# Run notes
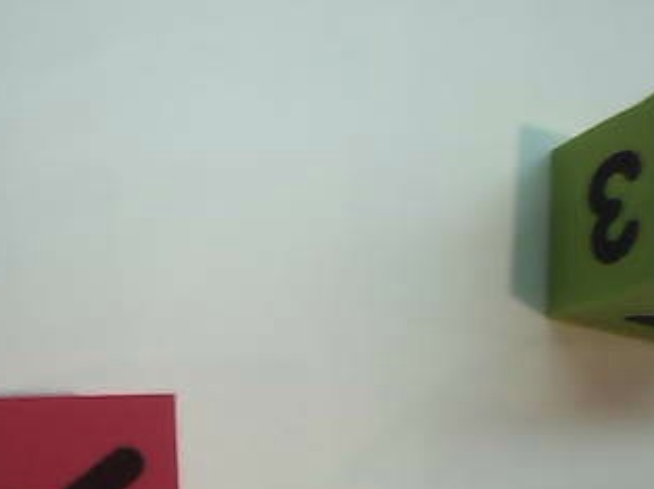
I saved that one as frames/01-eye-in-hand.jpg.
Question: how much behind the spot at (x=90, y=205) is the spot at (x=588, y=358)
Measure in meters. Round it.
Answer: By about 0.04 metres.

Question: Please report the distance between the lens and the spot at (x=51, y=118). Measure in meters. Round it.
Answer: The camera is 0.23 metres from the spot at (x=51, y=118).

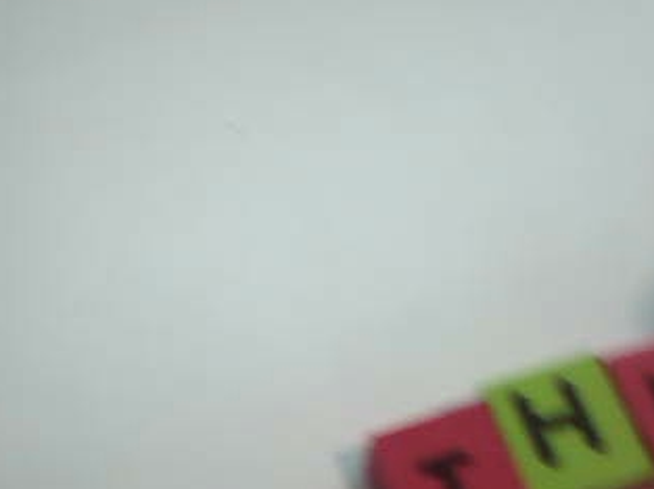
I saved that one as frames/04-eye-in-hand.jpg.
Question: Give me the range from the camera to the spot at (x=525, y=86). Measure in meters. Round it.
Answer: The camera is 0.52 metres from the spot at (x=525, y=86).

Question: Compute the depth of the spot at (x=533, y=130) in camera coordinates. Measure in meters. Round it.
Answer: Its depth is about 0.51 metres.

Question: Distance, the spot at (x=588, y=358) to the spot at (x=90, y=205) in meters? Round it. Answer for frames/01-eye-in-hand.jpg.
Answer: Straight line: 0.14 metres.

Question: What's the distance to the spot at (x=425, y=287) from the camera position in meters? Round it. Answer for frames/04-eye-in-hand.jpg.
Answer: Looks like 0.47 metres.

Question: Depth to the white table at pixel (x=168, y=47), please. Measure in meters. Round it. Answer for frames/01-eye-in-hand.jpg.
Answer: The camera is 0.25 metres from the white table at pixel (x=168, y=47).

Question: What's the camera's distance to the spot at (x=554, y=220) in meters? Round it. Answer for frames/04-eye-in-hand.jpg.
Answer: 0.49 metres from the camera.

